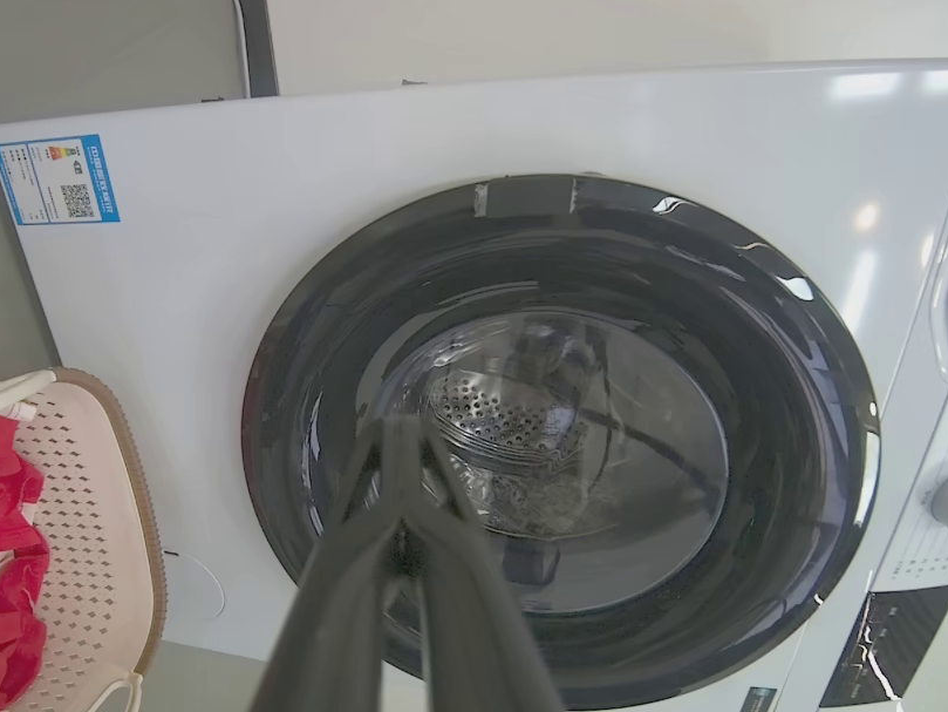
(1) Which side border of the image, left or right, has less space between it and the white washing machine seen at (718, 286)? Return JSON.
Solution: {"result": "right"}
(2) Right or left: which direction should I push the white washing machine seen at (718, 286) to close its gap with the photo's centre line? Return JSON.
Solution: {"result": "left"}
